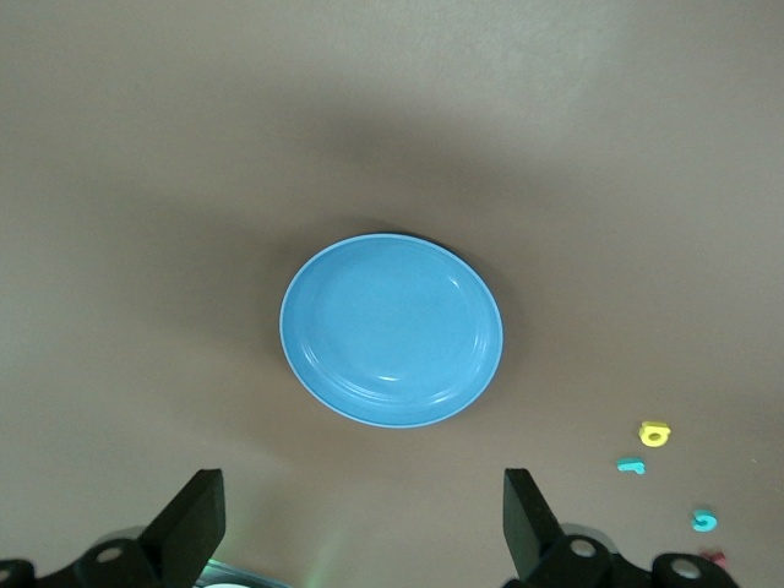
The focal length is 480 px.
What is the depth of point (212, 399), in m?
0.504
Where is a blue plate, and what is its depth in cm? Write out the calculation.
Location: (393, 333)
Endpoints: (281, 330), (501, 330)
Size in pixels = 501 - 281 = 220 px
True size ≈ 19.6 cm
Distance = focal length × true size / size in pixels = 480 × 19.6 / 220 = 42.8 cm
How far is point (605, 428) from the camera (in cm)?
47.4
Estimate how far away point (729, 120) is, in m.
0.344
